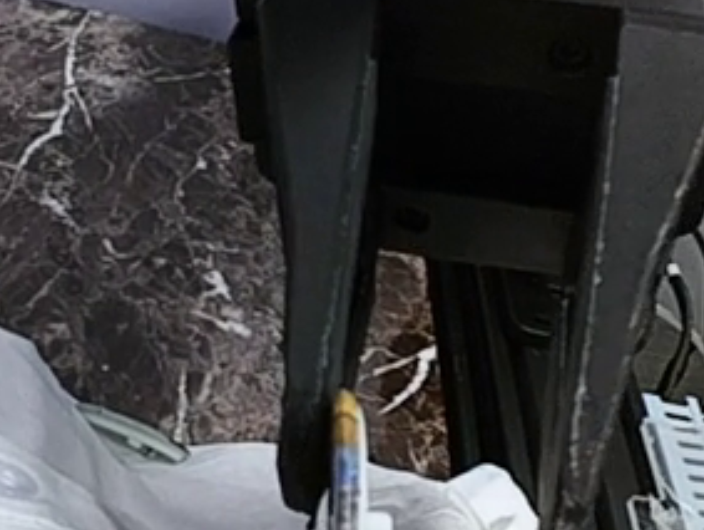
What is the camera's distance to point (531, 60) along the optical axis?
14.1cm

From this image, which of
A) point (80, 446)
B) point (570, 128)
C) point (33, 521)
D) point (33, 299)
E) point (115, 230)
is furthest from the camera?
point (115, 230)

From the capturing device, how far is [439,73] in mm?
147

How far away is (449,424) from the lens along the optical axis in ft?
1.257

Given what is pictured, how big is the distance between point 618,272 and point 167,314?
0.290 meters

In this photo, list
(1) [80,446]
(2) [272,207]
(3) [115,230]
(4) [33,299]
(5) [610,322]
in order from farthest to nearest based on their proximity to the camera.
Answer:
(2) [272,207] > (3) [115,230] > (4) [33,299] > (1) [80,446] > (5) [610,322]

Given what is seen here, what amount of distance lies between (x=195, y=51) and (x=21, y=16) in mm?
124

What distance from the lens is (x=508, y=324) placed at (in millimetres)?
441

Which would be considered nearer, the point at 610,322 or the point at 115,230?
the point at 610,322

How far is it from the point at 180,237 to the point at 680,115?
32.6 cm

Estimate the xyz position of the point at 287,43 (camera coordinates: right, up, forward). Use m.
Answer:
(-0.010, 0.035, 0.131)

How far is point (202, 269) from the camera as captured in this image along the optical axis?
406 millimetres

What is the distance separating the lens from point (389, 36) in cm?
14.3

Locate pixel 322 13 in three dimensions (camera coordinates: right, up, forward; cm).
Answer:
(-0.5, 4.0, 13.3)

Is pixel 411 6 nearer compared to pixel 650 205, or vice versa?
pixel 650 205

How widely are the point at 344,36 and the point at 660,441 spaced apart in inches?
13.51

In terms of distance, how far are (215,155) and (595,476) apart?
403 millimetres

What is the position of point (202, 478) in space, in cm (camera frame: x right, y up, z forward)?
(-5.5, -8.0, 30.8)

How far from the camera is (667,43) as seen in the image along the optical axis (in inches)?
4.95

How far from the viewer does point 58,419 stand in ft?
0.990

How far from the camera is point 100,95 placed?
19.31 inches

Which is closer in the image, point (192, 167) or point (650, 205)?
point (650, 205)

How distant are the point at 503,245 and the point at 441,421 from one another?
0.724 ft
